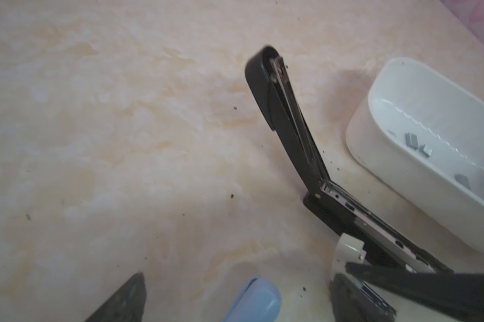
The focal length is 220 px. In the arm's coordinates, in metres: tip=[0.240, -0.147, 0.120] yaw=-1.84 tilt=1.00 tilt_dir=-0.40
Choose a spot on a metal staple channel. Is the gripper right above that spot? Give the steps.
Metal staple channel: pixel (371, 228)
Going straight down, the gripper lands at: (209, 291)
Offset right in the picture ≈ 0.154 m
Offset up in the picture ≈ 0.050 m
Picture right, in the arm's axes = (cos(yaw), sin(yaw)) = (cos(-1.84), sin(-1.84)) = (-0.266, -0.964)
Picture up, in the arm's axes = (-sin(yaw), cos(yaw)) = (0.964, -0.266)
Move = offset right · picture right + offset up · picture up = 0.154 · (-0.266, -0.964) + 0.050 · (0.964, -0.266) = (0.007, -0.162) m
New position = tip + move = (0.240, -0.147) + (0.007, -0.162) = (0.247, -0.309) m
Length of the move = √(0.007² + (-0.162)²) = 0.162 m
Lined up (within 0.02 m)? 0.162 ≥ 0.02, so no
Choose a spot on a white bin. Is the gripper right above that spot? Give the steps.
White bin: pixel (404, 186)
Going straight down, the gripper lands at: (209, 291)
Offset right in the picture ≈ 0.223 m
Offset up in the picture ≈ 0.099 m
Picture right, in the arm's axes = (cos(yaw), sin(yaw)) = (cos(-1.84), sin(-1.84)) = (-0.266, -0.964)
Picture up, in the arm's axes = (-sin(yaw), cos(yaw)) = (0.964, -0.266)
Move = offset right · picture right + offset up · picture up = 0.223 · (-0.266, -0.964) + 0.099 · (0.964, -0.266) = (0.036, -0.241) m
New position = tip + move = (0.240, -0.147) + (0.036, -0.241) = (0.276, -0.388) m
Length of the move = √(0.036² + (-0.241)²) = 0.244 m
Lined up (within 0.02 m)? 0.244 ≥ 0.02, so no
